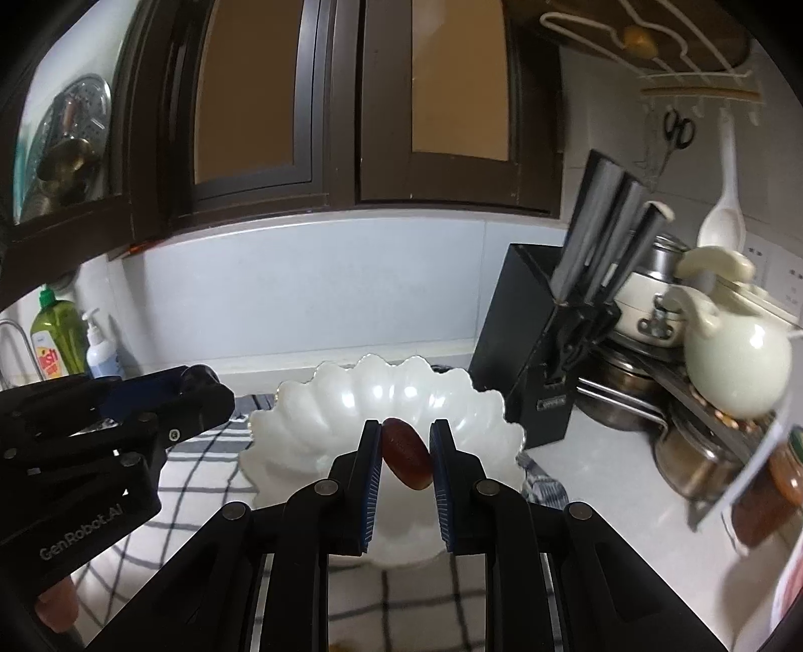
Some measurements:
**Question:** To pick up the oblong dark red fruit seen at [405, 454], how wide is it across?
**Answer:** about 1.8 cm

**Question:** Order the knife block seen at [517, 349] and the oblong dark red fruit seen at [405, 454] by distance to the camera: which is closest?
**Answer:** the oblong dark red fruit

